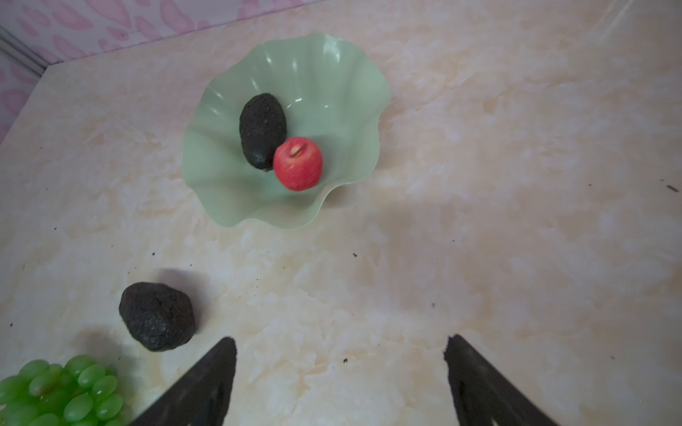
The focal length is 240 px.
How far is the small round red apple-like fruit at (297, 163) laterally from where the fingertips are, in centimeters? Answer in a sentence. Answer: With respect to the gripper tips, the lateral displacement of the small round red apple-like fruit at (297, 163) is 3.8 centimeters left.
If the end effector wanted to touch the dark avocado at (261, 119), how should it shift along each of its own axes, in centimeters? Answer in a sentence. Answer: The hand-frame displacement from the fingertips to the dark avocado at (261, 119) is 8.3 centimeters left, 5.4 centimeters up and 22.2 centimeters forward.
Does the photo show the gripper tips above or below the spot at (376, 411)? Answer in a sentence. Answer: The gripper tips appear above the spot at (376, 411) in the photo.
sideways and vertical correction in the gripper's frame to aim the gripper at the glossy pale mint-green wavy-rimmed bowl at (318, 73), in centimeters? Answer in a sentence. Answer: The in-plane displacement from the gripper axis to the glossy pale mint-green wavy-rimmed bowl at (318, 73) amounts to 2.1 centimeters left and 9.8 centimeters up.
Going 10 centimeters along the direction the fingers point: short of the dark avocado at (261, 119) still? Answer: yes
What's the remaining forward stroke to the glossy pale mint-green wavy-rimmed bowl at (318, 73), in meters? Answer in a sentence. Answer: The forward distance from the fingertips along the gripper's pointing direction to the glossy pale mint-green wavy-rimmed bowl at (318, 73) is 0.269 meters.
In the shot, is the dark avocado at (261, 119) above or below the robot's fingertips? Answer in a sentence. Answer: The dark avocado at (261, 119) appears above the robot's fingertips in the shot.
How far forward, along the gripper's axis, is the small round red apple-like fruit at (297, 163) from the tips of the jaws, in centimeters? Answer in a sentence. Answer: Along where the gripper points, the separation between its tips and the small round red apple-like fruit at (297, 163) is 17.0 centimeters.
